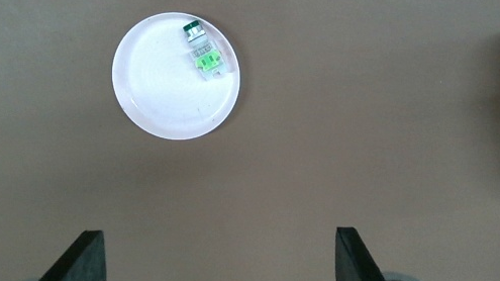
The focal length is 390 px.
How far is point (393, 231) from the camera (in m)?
0.612
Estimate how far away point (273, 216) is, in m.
0.615
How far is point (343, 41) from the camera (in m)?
0.559
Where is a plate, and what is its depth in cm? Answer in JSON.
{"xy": [162, 92], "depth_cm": 58.2}
